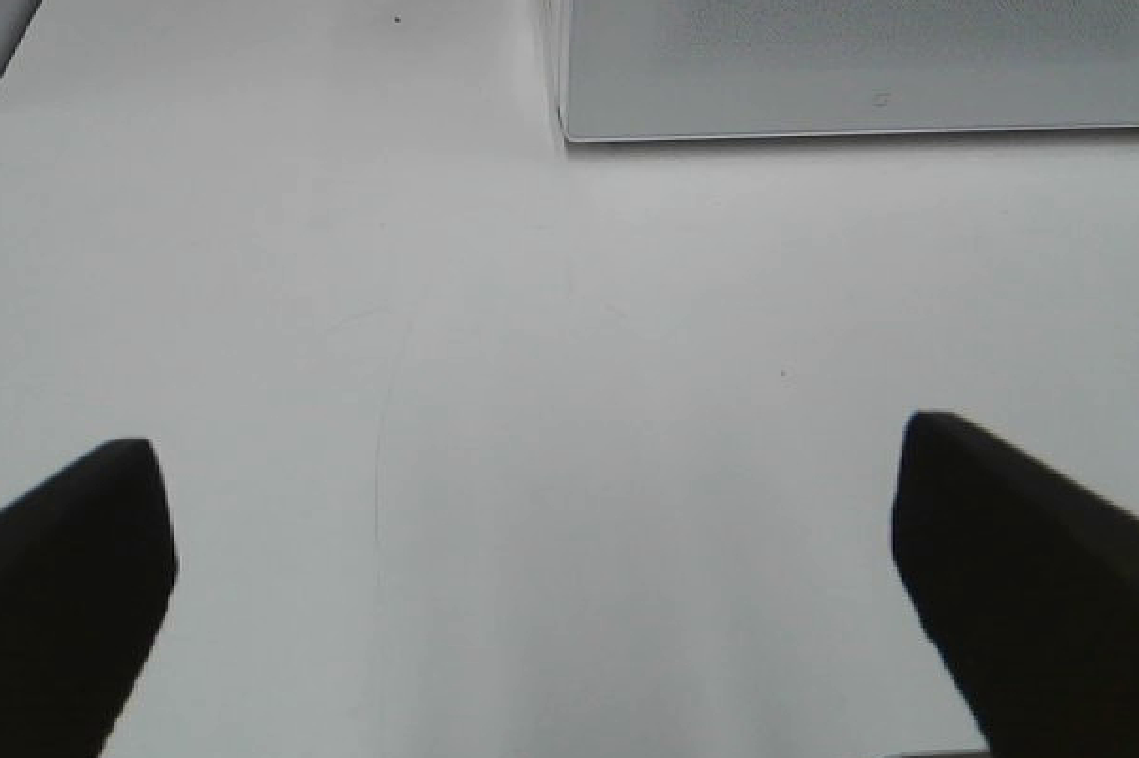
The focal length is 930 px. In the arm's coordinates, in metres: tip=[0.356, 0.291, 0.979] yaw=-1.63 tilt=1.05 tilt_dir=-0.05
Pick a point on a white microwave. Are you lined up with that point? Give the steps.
White microwave: pixel (842, 8)
Going straight down, the gripper lands: below the picture
Error right in the picture ≈ 0.155 m
Error up in the picture ≈ 0.354 m
Picture right, in the arm's axes = (cos(yaw), sin(yaw)) = (cos(-1.63), sin(-1.63)) = (-0.059, -0.998)
Picture up, in the arm's axes = (-sin(yaw), cos(yaw)) = (0.998, -0.059)
Move = error right × picture right + error up × picture up = 0.155 × (-0.059, -0.998) + 0.354 × (0.998, -0.059) = (0.344, -0.176) m
New position = tip + move = (0.356, 0.291) + (0.344, -0.176) = (0.700, 0.115) m
Distance to move = √(0.344² + (-0.176)²) = 0.386 m
Lined up (within 0.02 m)? 0.386 ≥ 0.02, so no
